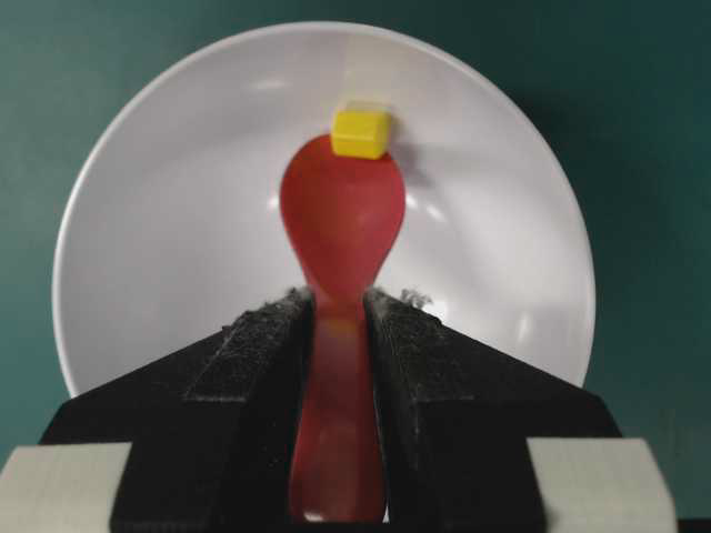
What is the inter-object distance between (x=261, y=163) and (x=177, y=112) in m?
0.04

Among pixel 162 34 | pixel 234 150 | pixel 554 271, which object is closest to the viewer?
pixel 554 271

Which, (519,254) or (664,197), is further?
(664,197)

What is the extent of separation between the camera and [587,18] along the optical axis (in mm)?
250

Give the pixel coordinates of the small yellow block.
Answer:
(361, 132)

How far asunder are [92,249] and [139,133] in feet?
0.12

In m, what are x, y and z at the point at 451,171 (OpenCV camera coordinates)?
(0.032, -0.034, 0.233)

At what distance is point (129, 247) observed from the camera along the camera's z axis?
22.6cm

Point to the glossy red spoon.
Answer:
(339, 222)

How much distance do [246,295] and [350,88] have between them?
0.271ft

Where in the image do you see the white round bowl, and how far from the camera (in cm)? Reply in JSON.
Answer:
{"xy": [168, 222], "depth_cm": 23.5}

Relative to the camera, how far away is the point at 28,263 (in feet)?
0.95

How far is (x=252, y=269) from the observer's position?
0.26 meters

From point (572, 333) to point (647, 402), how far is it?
83 millimetres

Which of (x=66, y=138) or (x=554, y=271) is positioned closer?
(x=554, y=271)

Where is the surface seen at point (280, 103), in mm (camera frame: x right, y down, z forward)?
(-22, -55, 227)

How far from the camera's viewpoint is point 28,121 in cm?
28.4

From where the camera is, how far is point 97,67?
0.28 metres

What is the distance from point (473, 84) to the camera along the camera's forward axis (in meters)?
0.19

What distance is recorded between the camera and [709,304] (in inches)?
9.92
